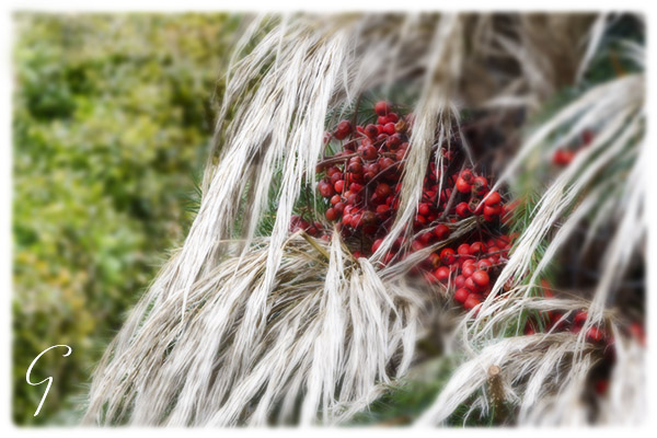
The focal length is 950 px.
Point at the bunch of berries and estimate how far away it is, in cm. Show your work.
Location: (437, 209)
Endpoints: (330, 139), (498, 268)
Apparent span = √((498 - 330)² + (268 - 139)²) = 212 px
Physical span ≈ 11.0 cm
Depth = focal length × physical span / apparent span = 950 × 11.0 / 212 = 49.3 cm
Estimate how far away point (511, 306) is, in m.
0.44
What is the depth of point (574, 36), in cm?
35.1
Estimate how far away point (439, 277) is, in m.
0.47
